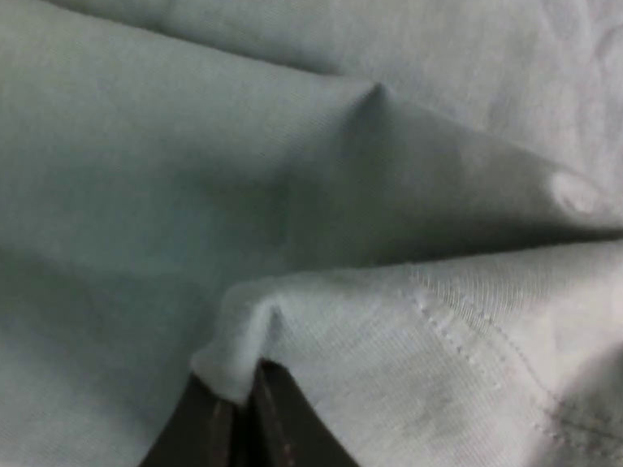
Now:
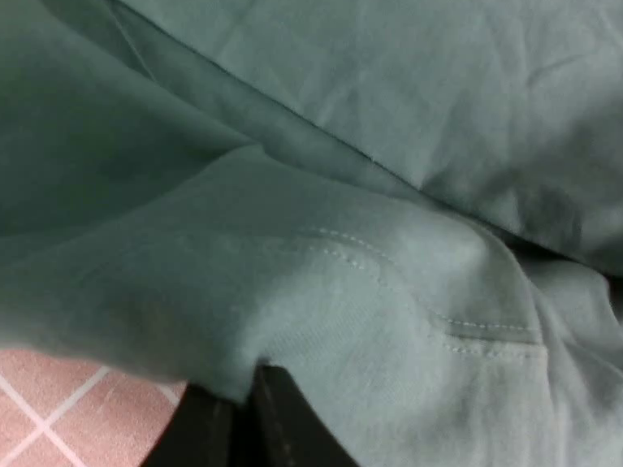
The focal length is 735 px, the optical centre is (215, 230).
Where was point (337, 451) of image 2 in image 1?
on the gripper
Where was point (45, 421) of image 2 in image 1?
out of view
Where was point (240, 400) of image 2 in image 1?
on the gripper
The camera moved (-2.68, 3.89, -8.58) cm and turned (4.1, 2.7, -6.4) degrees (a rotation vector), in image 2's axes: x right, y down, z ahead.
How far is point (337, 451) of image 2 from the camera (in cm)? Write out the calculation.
In image 1: it moves with the camera, so can't triangulate
Depth by eye ≈ 8.8 cm
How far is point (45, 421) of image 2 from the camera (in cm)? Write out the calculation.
In image 1: out of view, so can't triangulate
Depth by eye ≈ 26.5 cm
